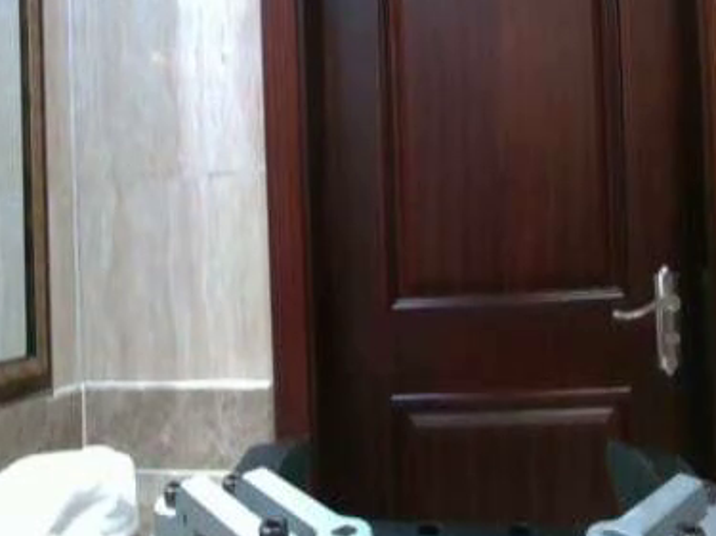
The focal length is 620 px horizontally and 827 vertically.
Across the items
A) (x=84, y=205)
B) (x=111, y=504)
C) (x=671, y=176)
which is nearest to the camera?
(x=111, y=504)

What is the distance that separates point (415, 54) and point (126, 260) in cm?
62.6

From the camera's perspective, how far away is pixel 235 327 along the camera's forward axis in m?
1.176

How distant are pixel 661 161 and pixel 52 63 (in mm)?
1164

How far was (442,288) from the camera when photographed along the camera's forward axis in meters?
1.189

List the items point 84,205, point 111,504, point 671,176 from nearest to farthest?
point 111,504 → point 671,176 → point 84,205

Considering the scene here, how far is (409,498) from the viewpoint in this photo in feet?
3.963

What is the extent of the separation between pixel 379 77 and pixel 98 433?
0.733 m

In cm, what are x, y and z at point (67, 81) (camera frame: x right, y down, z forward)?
(-55.7, -27.3, 125.4)

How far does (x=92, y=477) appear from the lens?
88.4 cm

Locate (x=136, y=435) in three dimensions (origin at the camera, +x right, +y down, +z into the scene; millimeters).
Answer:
(-406, 232, 1199)

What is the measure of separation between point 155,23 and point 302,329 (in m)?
0.529

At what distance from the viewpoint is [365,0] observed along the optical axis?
1.216 m

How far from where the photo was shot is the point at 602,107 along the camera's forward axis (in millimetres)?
1114

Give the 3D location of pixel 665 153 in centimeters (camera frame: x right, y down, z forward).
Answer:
(57.1, -16.0, 108.5)

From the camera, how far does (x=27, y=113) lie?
3.653 feet

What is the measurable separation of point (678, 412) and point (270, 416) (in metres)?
0.751

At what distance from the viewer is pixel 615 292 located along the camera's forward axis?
1113 millimetres

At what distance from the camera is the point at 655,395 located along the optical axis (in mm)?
1097

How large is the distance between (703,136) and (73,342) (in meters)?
1.187

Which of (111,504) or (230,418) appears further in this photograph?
(230,418)

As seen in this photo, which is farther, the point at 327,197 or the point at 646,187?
the point at 327,197

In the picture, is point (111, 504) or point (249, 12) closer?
point (111, 504)
